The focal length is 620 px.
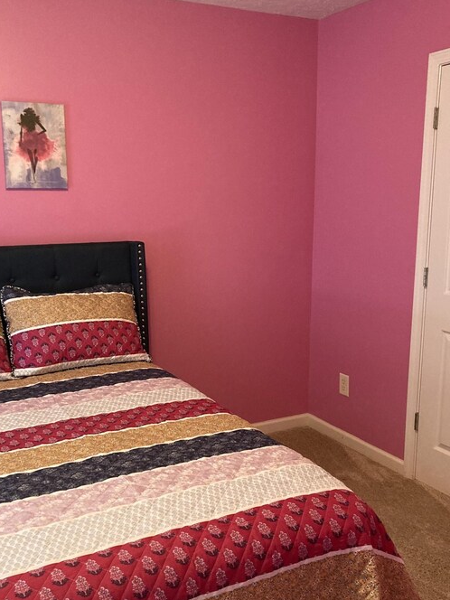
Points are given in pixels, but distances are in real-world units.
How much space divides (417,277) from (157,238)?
4.42 feet

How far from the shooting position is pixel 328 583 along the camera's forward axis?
60.2 inches

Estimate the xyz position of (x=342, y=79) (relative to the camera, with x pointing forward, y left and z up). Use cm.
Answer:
(348, -64, 122)

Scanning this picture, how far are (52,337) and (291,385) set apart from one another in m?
1.73

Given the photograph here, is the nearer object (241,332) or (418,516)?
(418,516)

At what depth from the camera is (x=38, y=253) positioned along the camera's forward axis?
116 inches

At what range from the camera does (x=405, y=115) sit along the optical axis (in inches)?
122

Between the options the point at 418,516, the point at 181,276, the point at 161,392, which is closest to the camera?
the point at 161,392

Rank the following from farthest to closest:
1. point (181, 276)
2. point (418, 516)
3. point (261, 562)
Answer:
point (181, 276) > point (418, 516) > point (261, 562)

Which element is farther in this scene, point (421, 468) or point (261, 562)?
point (421, 468)

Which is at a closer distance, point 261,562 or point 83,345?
point 261,562

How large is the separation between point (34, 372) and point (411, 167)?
2.03 meters

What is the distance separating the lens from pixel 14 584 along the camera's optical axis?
125 centimetres

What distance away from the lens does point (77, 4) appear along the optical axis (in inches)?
116

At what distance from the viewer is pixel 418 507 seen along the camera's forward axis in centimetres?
291

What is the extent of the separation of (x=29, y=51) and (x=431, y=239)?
6.82ft

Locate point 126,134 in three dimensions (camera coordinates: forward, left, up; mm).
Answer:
(3162, 499, 841)

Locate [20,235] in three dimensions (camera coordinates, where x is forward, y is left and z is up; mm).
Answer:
(2994, 998, 314)

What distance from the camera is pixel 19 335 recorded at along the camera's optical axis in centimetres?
264

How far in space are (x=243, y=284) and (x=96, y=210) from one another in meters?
0.97

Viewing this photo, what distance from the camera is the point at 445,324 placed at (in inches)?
117

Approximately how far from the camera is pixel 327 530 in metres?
1.55

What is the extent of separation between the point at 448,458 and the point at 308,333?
1.18 meters
